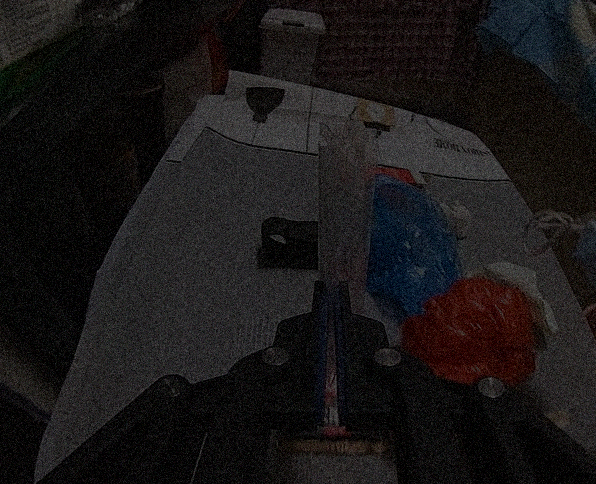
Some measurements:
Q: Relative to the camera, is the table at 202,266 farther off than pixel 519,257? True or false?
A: false
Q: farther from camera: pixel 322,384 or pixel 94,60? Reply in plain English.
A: Comparing pixel 94,60 and pixel 322,384, the more distant object is pixel 94,60.
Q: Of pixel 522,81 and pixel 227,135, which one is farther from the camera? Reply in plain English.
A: In this photo, of pixel 227,135 and pixel 522,81, the more distant one is pixel 522,81.
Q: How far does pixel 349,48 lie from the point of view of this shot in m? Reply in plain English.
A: The camera depth at pixel 349,48 is 1.037 metres.
